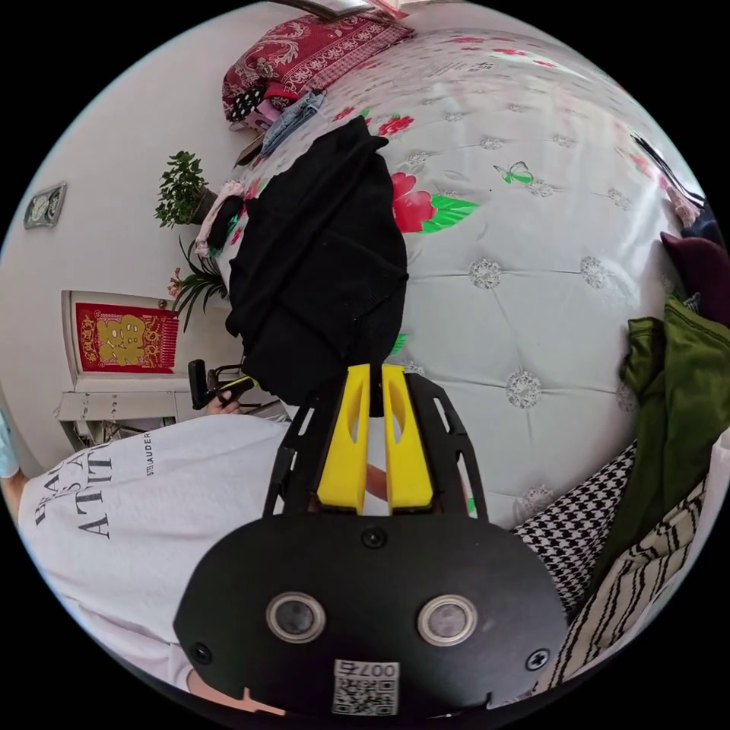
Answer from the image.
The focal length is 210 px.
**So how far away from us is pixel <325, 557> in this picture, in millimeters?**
about 39 millimeters

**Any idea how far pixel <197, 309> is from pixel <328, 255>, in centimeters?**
about 187.3 centimeters

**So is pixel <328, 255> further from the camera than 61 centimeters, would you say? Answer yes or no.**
no

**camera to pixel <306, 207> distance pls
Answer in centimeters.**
about 33.2 centimeters

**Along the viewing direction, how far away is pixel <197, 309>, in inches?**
about 58.9 inches

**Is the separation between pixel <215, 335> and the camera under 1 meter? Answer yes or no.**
no

